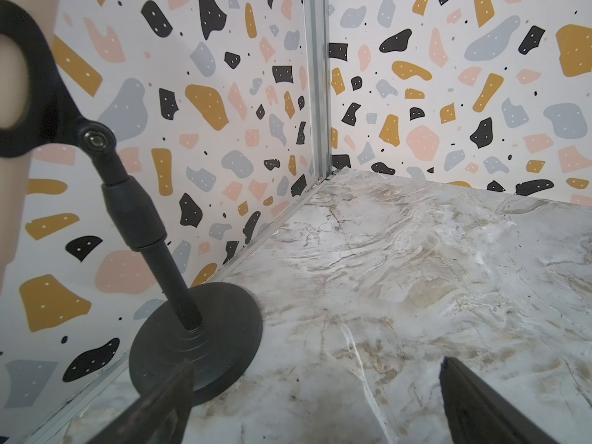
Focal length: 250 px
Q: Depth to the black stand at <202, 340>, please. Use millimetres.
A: 223 millimetres, roughly.
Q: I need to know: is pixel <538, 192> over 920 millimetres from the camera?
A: no
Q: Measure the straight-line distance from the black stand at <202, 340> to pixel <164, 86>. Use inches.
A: approx 10.1 inches
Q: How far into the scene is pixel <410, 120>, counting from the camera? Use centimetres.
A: About 46.2 centimetres.
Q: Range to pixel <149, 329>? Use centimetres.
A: Close to 23.9 centimetres.
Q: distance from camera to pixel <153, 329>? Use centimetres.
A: About 23.8 centimetres.
